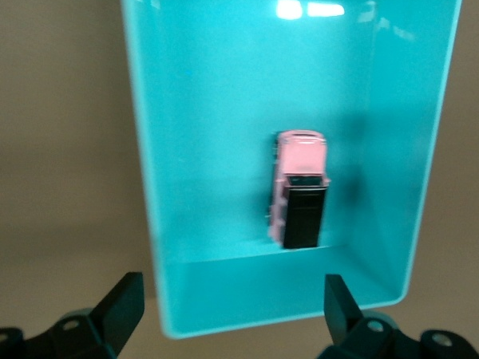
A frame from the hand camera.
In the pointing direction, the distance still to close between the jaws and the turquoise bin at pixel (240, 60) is 162 mm.
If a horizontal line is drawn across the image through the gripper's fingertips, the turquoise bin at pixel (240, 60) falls above it.
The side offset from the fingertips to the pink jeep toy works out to 57 mm to the right.
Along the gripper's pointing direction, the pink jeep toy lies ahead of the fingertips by 158 mm.
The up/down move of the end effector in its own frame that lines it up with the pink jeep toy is 29 mm up.
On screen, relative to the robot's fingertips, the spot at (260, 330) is lower.
